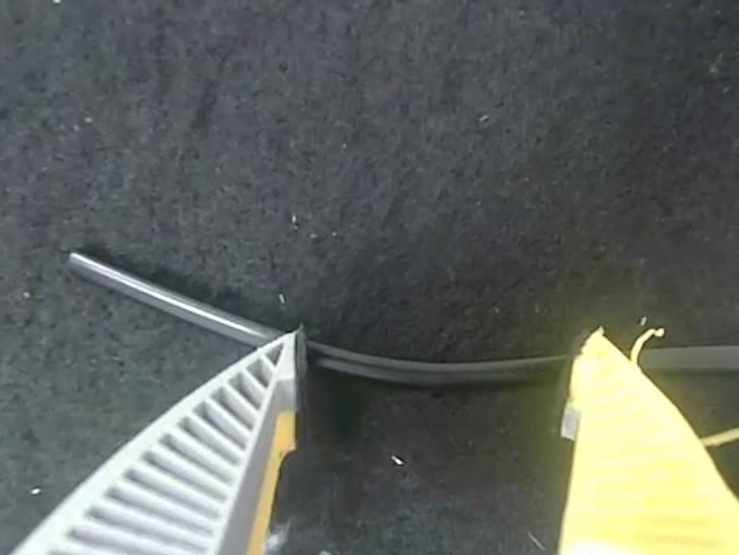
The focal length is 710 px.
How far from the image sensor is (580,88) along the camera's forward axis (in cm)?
12.4

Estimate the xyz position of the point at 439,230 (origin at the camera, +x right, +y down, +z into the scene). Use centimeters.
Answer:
(1.2, -0.8, 12.6)

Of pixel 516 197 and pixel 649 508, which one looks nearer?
pixel 649 508

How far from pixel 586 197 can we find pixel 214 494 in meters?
0.080

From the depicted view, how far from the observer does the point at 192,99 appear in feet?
0.400

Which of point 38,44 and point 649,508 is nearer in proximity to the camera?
point 649,508

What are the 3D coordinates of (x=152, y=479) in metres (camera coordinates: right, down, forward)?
(-0.027, 0.025, 0.091)

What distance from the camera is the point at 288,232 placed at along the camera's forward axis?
4.91 inches

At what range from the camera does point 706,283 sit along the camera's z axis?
128 millimetres

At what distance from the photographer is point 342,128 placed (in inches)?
4.85

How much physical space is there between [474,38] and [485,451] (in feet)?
0.241

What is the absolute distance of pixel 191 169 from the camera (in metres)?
0.123

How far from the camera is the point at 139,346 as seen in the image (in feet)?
0.413

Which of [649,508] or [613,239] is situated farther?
[613,239]

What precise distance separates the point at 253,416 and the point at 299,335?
2.3cm

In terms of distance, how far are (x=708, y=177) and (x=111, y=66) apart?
0.106 meters

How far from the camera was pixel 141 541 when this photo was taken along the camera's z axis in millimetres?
82
